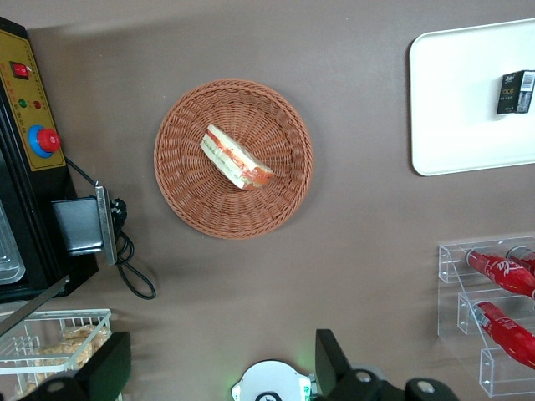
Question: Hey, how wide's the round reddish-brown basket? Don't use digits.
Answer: Twenty-nine centimetres.

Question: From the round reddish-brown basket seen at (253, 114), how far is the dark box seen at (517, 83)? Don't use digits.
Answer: Forty-eight centimetres.

